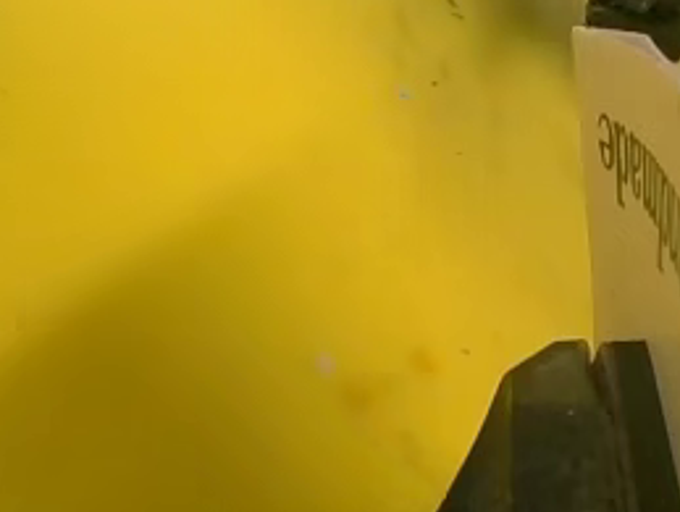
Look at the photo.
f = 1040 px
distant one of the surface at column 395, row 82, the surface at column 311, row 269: surface at column 395, row 82
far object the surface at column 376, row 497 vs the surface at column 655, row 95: surface at column 376, row 497
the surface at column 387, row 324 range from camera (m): 0.162
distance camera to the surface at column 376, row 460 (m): 0.144
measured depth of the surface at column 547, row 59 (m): 0.250
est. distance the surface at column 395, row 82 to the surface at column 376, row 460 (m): 0.086
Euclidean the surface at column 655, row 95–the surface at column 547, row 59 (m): 0.182
